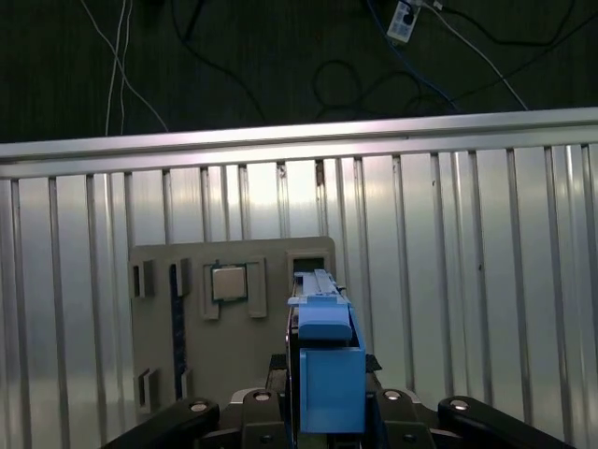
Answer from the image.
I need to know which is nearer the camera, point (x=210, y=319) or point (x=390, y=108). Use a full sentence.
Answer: Of point (x=210, y=319) and point (x=390, y=108), nearest the camera position is point (x=210, y=319).
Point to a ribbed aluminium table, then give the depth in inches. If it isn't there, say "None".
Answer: (x=467, y=282), 15.1 inches
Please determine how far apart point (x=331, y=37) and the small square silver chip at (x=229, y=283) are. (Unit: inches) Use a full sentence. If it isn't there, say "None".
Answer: The straight-line distance between point (x=331, y=37) and the small square silver chip at (x=229, y=283) is 44.2 inches.
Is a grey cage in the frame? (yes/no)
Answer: no
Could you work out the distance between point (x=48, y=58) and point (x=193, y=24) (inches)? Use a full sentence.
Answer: Measured in 3D, the distance from point (x=48, y=58) to point (x=193, y=24) is 20.1 inches.
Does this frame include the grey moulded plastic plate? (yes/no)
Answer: yes
